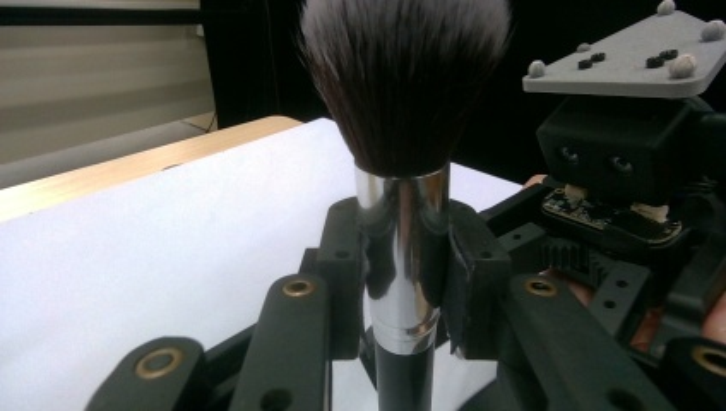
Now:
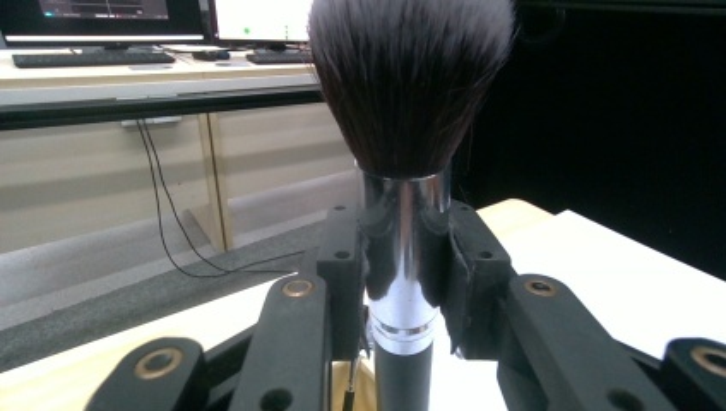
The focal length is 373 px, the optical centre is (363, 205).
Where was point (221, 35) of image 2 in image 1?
out of view
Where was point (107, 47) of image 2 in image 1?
out of view
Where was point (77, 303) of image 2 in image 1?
out of view
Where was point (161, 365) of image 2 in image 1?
on the gripper
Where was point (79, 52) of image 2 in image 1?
out of view
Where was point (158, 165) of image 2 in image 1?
out of view
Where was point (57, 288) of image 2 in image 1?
out of view
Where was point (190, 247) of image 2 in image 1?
out of view
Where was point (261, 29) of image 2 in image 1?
out of view
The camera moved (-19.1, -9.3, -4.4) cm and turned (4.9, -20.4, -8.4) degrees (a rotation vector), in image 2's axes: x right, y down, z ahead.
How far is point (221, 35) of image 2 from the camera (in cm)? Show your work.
Match in image 1: out of view, so can't triangulate
Depth by eye ≈ 147.6 cm
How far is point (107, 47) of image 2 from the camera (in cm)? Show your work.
Match in image 1: out of view, so can't triangulate
Depth by eye ≈ 130.6 cm
